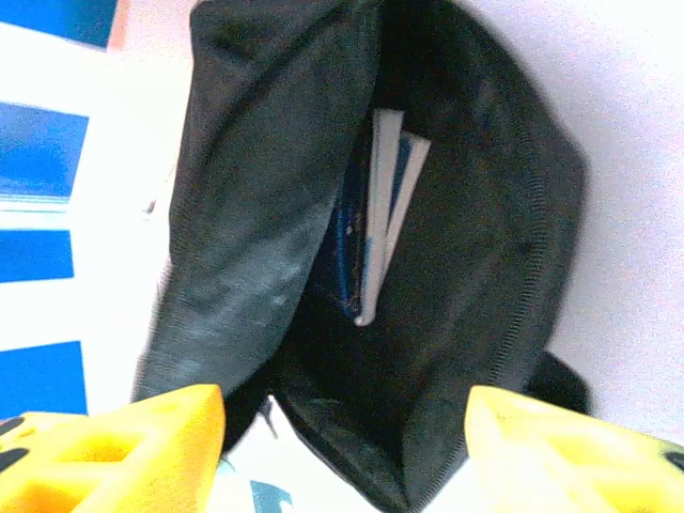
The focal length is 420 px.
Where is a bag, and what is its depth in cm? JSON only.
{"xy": [291, 75], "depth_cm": 16.3}
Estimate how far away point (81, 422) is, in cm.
7.2
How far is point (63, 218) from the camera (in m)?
0.764
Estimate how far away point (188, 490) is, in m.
0.076
